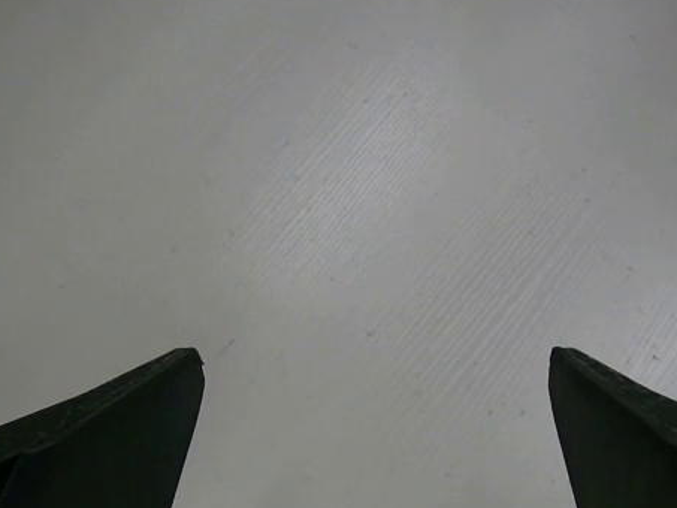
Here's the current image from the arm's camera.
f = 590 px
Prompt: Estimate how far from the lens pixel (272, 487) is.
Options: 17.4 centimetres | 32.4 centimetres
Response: 32.4 centimetres

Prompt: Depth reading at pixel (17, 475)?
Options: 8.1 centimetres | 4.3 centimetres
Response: 8.1 centimetres

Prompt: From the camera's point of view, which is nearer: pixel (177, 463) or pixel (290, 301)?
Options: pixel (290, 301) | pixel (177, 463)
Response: pixel (177, 463)

